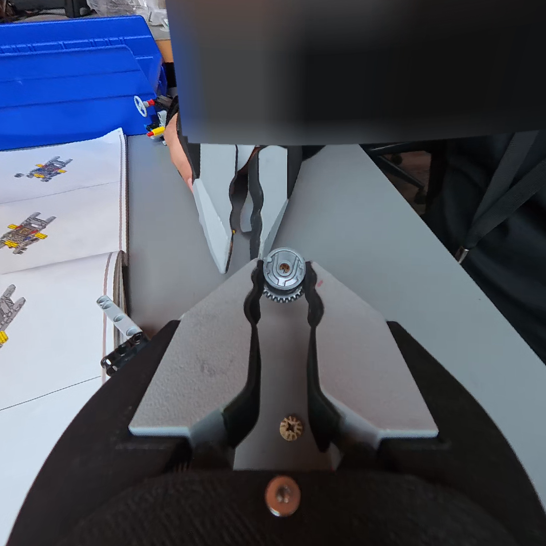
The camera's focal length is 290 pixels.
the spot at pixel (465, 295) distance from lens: 9in
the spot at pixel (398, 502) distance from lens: 2in
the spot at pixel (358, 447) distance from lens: 2in
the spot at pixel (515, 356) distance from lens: 7in
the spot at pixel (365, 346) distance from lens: 3in
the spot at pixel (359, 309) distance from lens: 4in
